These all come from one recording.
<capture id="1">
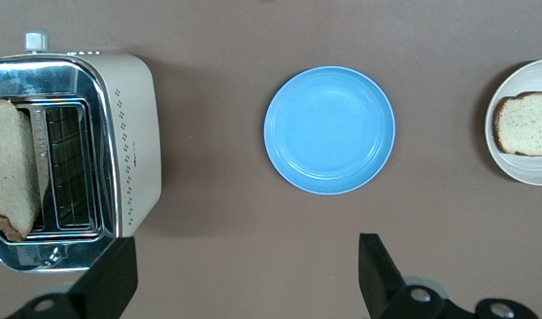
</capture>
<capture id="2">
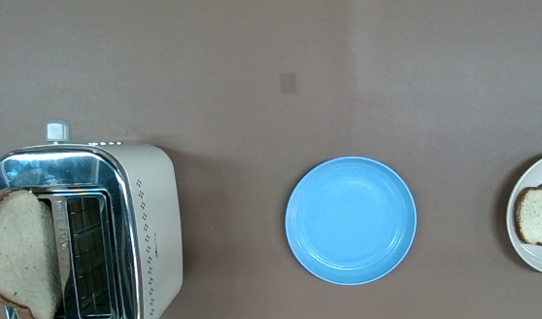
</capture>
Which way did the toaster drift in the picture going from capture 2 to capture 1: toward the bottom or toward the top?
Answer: toward the top
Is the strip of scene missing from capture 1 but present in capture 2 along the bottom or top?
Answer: top
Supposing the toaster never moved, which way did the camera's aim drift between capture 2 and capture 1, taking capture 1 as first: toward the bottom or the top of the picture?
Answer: the top
